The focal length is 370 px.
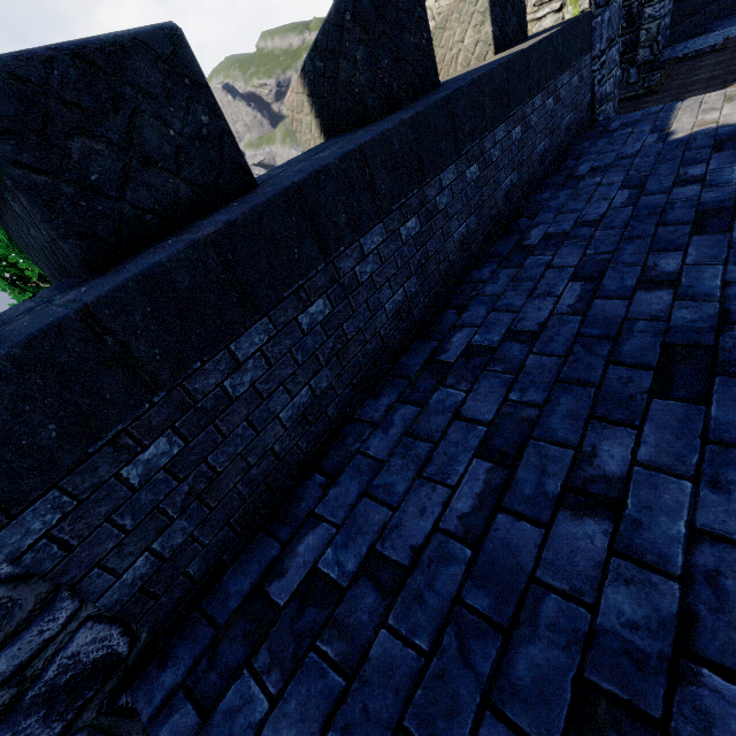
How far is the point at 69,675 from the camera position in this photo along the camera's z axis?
175 cm

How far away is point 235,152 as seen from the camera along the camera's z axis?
263 cm

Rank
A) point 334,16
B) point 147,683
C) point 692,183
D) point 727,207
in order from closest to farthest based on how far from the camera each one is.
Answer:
1. point 147,683
2. point 334,16
3. point 727,207
4. point 692,183

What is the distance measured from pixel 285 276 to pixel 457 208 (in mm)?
2322

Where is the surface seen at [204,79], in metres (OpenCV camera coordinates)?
(-1.07, -1.88, 2.40)

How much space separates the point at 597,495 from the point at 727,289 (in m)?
2.05

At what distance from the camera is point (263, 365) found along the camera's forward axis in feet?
7.68

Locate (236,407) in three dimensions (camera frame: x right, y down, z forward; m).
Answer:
(-0.80, 0.24, 2.24)

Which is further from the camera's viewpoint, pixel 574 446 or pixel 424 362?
pixel 424 362

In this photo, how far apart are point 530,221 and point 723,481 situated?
384cm

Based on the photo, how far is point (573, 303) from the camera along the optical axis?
3.18m

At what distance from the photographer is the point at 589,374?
2506 mm

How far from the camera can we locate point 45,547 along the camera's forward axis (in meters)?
1.63

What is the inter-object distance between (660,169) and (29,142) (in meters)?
6.09

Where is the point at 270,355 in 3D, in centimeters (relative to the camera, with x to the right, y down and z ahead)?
(-63, -8, 237)

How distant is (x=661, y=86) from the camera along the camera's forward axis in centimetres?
902

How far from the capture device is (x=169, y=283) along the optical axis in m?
1.85

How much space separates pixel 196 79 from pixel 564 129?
5.91 metres

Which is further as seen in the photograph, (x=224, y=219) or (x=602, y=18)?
(x=602, y=18)

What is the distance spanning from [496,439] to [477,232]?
2779 mm

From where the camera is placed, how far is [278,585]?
7.00 feet

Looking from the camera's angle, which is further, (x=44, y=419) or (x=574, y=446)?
(x=574, y=446)

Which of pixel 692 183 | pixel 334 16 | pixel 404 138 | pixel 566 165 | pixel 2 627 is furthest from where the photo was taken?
pixel 566 165
